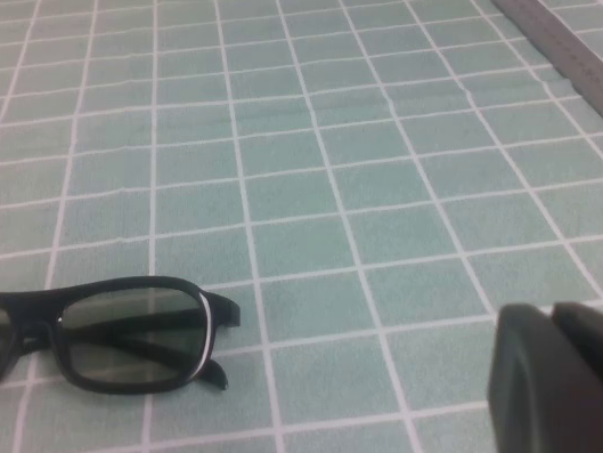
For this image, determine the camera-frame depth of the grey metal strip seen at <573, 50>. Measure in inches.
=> It's about 18.7 inches away.
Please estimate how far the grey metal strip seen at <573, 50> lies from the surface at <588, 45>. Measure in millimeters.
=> Best guess: 15 millimeters.
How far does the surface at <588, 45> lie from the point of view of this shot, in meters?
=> Looks like 0.482 meters.
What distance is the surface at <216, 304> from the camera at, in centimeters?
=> Close to 30.4 centimeters.
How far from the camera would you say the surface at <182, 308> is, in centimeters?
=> Maybe 30.8 centimeters.
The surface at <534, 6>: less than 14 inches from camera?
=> No.
